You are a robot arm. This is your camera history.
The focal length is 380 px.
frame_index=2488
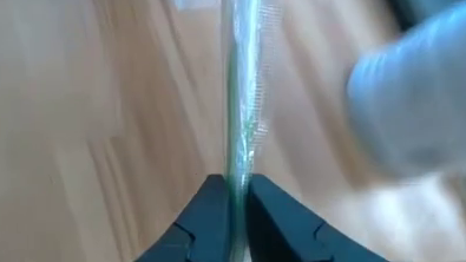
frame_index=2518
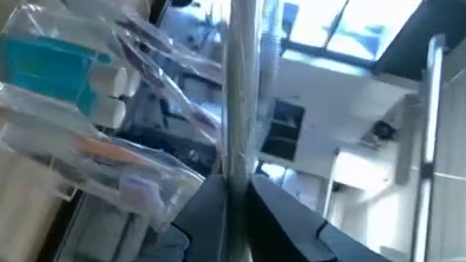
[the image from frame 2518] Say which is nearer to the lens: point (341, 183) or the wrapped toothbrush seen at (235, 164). Between point (341, 183) and the wrapped toothbrush seen at (235, 164), the one that comes first in depth is the wrapped toothbrush seen at (235, 164).
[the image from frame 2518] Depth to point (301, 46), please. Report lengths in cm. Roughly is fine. Looking through the camera, point (301, 46) is about 459 cm away.
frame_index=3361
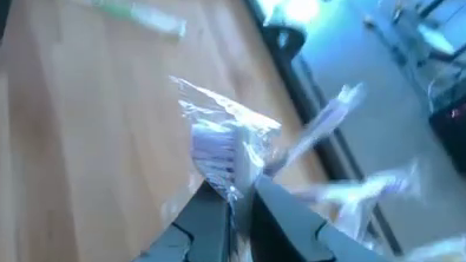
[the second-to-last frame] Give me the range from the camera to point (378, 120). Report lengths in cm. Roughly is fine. Looking through the camera, point (378, 120) is about 451 cm away.
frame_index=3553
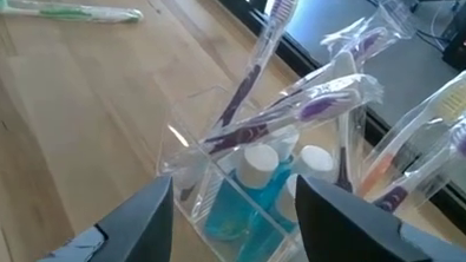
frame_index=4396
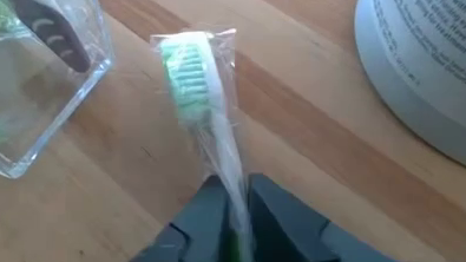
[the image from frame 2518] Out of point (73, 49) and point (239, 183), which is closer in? Comparing point (73, 49) with point (239, 183), the nearer to the camera is point (239, 183).
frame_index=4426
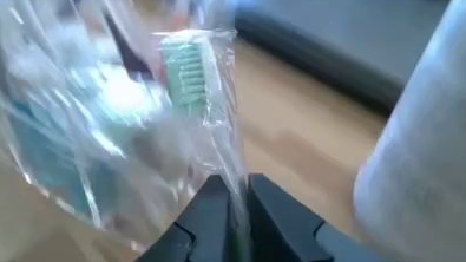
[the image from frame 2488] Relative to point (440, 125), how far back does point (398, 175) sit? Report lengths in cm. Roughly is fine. The depth of point (398, 175) minus the depth of point (440, 125) comes out to 4 cm.
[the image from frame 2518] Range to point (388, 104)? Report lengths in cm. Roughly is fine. The camera depth at point (388, 104) is 448 cm.
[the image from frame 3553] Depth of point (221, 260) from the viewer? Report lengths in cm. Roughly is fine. Point (221, 260) appears at a camera distance of 29 cm.
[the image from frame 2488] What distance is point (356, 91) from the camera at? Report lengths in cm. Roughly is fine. The distance from the camera to point (356, 91) comes out to 30 cm.
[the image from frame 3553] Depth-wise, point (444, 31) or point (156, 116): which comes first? Of point (444, 31) and point (156, 116), the camera is closer to point (156, 116).
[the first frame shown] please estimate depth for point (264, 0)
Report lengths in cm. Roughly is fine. Point (264, 0) appears at a camera distance of 29 cm.
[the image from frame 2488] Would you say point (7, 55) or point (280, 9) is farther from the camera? From the camera's viewpoint, the farther of point (7, 55) and point (280, 9) is point (280, 9).
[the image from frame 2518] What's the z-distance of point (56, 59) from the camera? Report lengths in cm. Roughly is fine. Measured from the camera, point (56, 59) is 28 cm away.
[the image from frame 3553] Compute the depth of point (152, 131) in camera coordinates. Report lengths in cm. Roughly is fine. From where the picture was taken, point (152, 131) is about 36 cm away.
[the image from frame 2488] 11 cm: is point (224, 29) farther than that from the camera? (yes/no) Yes
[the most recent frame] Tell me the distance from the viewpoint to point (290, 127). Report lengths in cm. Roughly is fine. The image puts point (290, 127) at a depth of 31 cm.
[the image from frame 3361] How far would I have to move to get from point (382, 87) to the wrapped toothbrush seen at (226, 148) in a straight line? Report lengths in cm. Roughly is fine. Straight-line distance, point (382, 87) to the wrapped toothbrush seen at (226, 148): 274 cm.
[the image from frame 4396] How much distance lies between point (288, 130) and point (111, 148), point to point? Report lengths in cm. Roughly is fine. From point (288, 130) to point (111, 148) it is 6 cm.
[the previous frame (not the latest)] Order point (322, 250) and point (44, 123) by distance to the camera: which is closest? Between point (322, 250) and point (44, 123), the one that comes first in depth is point (322, 250).
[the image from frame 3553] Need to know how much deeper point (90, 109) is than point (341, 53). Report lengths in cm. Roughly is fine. Seen from the camera, point (90, 109) lies further off than point (341, 53) by about 15 cm.
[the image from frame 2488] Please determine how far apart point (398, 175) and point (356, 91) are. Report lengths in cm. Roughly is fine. The distance from point (398, 175) to point (356, 91) is 7 cm.
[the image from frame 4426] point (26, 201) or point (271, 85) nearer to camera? Comparing point (26, 201) with point (271, 85), the nearer to the camera is point (26, 201).
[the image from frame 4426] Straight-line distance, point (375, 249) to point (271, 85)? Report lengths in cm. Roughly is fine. A string stretched from point (375, 249) to point (271, 85) would measure 16 cm.
